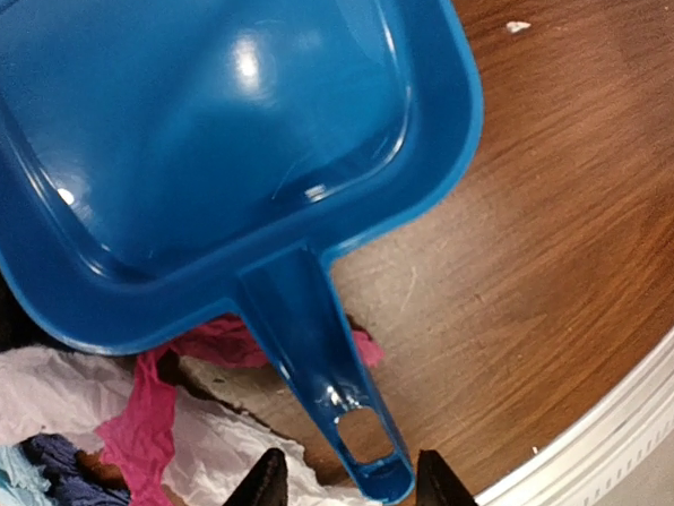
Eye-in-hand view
**Question:** Would you say the spot at (76, 241) is behind the spot at (584, 133), depth-wise, from the camera's view? Return JSON.
**Answer:** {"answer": false}

**Question:** How far from the camera would you say the spot at (589, 19) is? I need it in mm. Return JSON.
**Answer:** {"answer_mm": 98}

**Question:** the depth at the spot at (449, 108)? I need it in mm. Return JSON.
**Answer:** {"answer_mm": 82}

**Question:** Let me know the depth of the spot at (388, 160). I need it in mm. Return JSON.
**Answer:** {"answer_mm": 96}

**Question:** Work out how far the spot at (435, 143) is from the camera's viewpoint. I need it in mm. Return JSON.
**Answer:** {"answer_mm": 86}

**Question:** Depth of the spot at (605, 394) from the viewer? I need it in mm. Return JSON.
**Answer:** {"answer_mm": 158}

